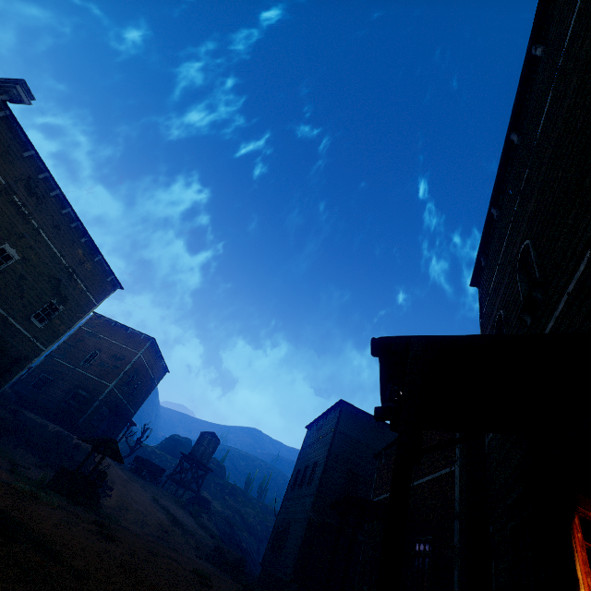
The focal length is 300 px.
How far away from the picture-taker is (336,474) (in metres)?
18.6

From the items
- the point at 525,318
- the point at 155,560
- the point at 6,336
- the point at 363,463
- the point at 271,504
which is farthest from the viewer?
the point at 271,504

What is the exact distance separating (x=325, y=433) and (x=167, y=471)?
110 feet

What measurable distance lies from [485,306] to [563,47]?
6.37 m

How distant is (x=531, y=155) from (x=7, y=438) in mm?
29987

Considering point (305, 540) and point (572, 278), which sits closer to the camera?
point (572, 278)

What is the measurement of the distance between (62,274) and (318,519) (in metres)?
20.3

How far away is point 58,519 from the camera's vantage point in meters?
7.04

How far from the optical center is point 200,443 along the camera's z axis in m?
32.3

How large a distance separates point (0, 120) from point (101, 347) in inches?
933

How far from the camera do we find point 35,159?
15.4 meters

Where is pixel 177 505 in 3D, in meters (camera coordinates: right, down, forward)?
(-10.77, 19.22, 27.03)

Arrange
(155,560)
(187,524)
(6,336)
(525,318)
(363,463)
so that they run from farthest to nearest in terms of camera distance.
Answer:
1. (187,524)
2. (363,463)
3. (6,336)
4. (155,560)
5. (525,318)

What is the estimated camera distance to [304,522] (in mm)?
17281

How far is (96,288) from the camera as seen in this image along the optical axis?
66.9ft

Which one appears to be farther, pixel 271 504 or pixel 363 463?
pixel 271 504

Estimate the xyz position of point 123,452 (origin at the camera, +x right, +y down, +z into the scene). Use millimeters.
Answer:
(-27101, 24776, 46500)

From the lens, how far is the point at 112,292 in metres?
21.6

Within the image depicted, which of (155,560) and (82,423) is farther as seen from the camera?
(82,423)

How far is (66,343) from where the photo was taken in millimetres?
31531

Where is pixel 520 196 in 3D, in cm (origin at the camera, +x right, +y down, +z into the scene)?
(523, -231, 688)

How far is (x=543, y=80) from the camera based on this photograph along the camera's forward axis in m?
6.15

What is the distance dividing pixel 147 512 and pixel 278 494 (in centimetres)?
6133
